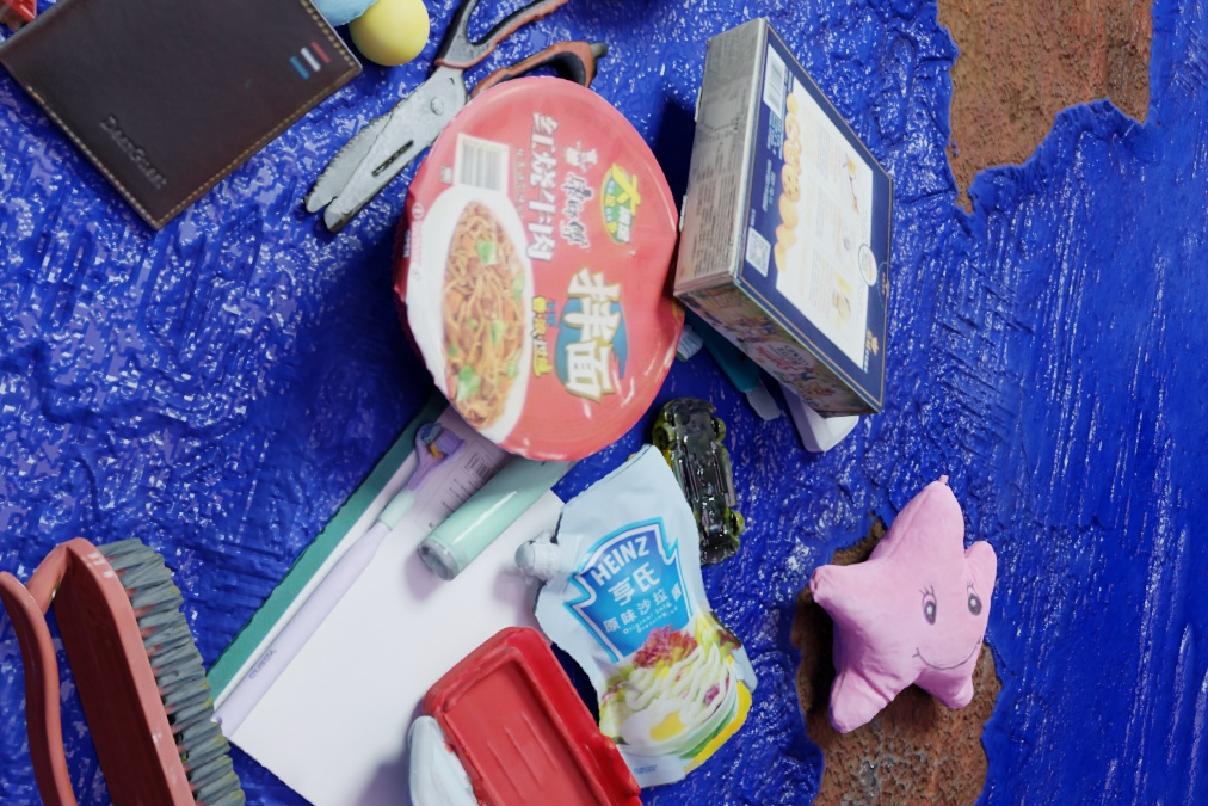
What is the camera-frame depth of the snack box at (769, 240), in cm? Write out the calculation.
Opposite edges: (752, 21), (875, 412)
Actual span across the view ~ 25.2 cm
Apparent span = sqrt((875 - 752)**2 + (412 - 21)**2) = 410 px
Focal length ~ 1100 px
Distance = focal length * actual span / apparent span = 1100 * 25.2 / 410 = 67.6 cm
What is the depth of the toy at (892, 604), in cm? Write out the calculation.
Opposite edges: (947, 476), (947, 707)
Actual span across the view ~ 16.0 cm
Apparent span = 707 - 476 = 231 px
Distance = focal length * actual span / apparent span = 1100 * 16.0 / 231 = 76.2 cm
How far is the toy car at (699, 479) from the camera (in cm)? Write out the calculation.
Opposite edges: (673, 399), (736, 552)
Actual span across the view ~ 10.2 cm
Apparent span = sqrt((736 - 673)**2 + (552 - 399)**2) = 165 px
Distance = focal length * actual span / apparent span = 1100 * 10.2 / 165 = 68.0 cm
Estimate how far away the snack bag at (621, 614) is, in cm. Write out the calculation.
Opposite edges: (575, 496), (705, 760)
Actual span across the view ~ 17.0 cm
Apparent span = sqrt((705 - 575)**2 + (760 - 496)**2) = 294 px
Distance = focal length * actual span / apparent span = 1100 * 17.0 / 294 = 63.6 cm
